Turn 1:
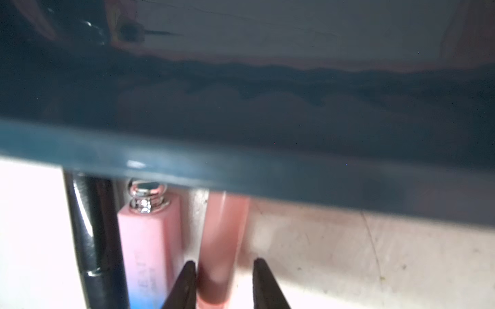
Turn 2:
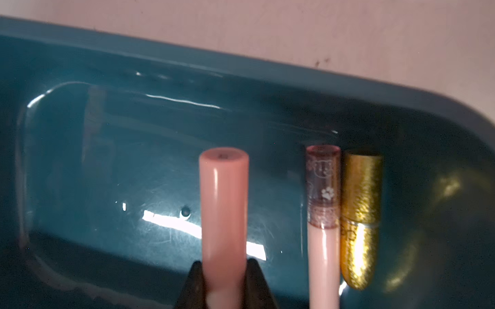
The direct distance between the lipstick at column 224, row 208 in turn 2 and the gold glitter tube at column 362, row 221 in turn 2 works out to 8.9 centimetres.
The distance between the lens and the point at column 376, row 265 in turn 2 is 13.9 centimetres.
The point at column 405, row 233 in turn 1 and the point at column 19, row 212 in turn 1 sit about 19.2 centimetres from each other.
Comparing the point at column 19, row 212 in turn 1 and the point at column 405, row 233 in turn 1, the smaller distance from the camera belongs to the point at column 405, row 233 in turn 1.
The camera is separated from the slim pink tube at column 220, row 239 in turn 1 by 9.1 centimetres.
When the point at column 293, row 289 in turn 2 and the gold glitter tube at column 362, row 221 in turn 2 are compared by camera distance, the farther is the point at column 293, row 289 in turn 2.
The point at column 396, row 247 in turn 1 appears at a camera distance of 10.0 centimetres.
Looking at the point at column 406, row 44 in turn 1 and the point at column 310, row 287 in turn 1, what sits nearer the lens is the point at column 406, row 44 in turn 1.
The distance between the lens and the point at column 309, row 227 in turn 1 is 10.3 centimetres.
